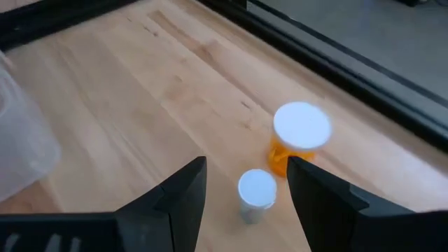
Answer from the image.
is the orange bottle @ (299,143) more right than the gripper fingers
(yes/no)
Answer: yes
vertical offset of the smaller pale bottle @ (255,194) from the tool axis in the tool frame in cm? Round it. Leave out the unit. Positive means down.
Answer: +4
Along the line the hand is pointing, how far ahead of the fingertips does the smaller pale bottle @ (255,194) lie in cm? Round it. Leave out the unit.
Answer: 3
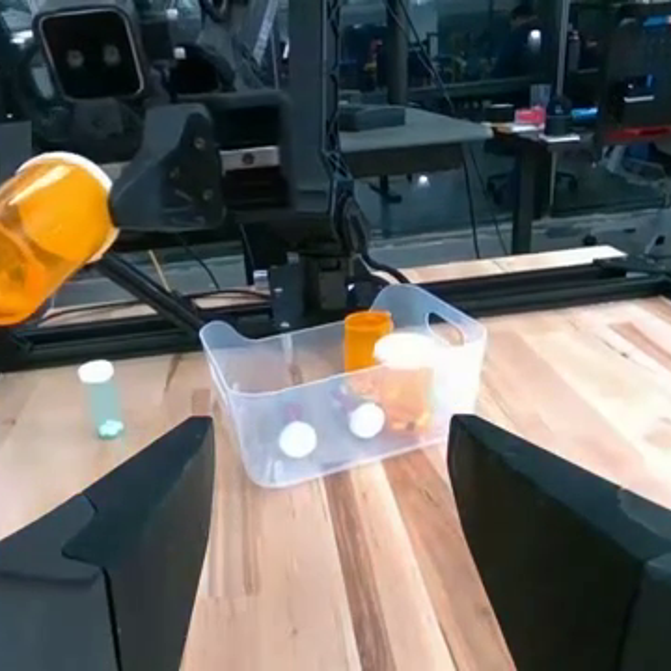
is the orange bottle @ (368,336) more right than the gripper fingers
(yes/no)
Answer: yes
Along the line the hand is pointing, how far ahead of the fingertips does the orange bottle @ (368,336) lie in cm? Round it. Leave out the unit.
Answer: 36
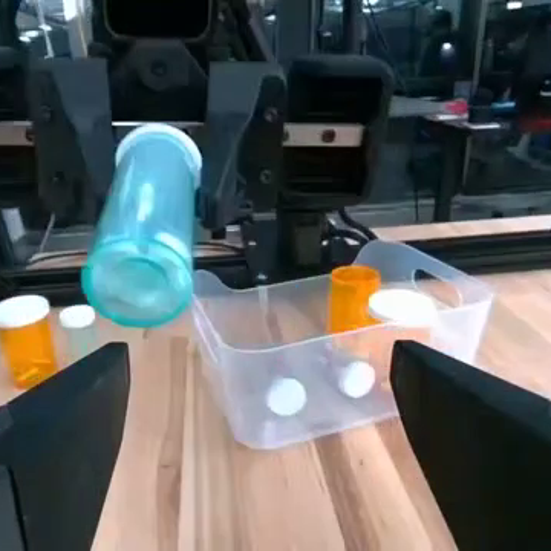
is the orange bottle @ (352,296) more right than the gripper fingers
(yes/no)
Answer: yes
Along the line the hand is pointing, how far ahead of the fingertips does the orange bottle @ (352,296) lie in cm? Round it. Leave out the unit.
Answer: 26
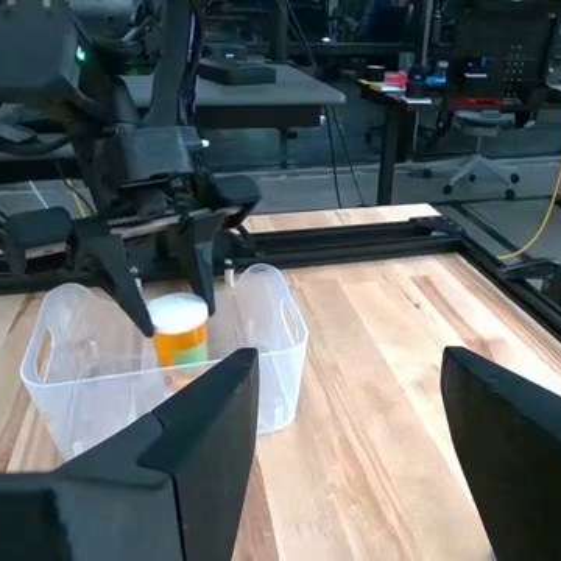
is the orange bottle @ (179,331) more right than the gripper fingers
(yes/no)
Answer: no
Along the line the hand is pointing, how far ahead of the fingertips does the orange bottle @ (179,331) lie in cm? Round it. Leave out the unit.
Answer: 21
